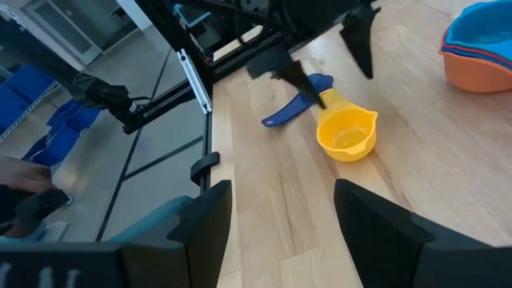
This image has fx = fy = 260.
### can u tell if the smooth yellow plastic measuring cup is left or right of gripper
That's right.

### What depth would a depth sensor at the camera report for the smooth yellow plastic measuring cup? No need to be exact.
32 cm or so.

